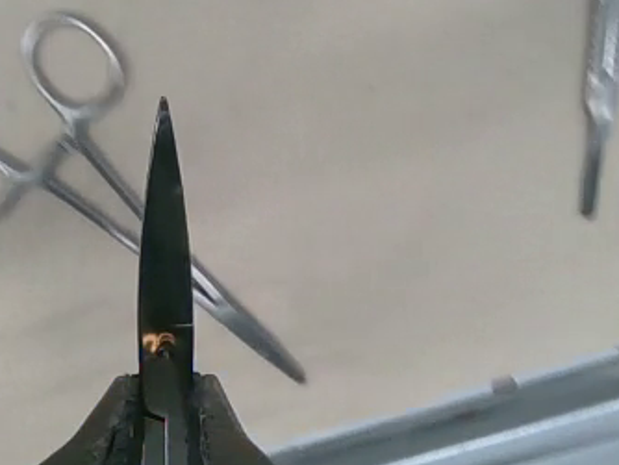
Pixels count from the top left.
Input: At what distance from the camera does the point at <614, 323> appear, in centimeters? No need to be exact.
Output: It's about 26 cm away.
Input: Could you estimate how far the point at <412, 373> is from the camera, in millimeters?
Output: It's 257 mm away.
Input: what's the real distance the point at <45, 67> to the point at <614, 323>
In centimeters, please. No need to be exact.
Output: Just about 20 cm.
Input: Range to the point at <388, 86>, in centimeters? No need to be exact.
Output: Estimated at 21 cm.
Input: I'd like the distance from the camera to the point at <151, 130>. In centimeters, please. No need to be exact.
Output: I'd say 21 cm.
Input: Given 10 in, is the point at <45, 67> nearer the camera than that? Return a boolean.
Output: true
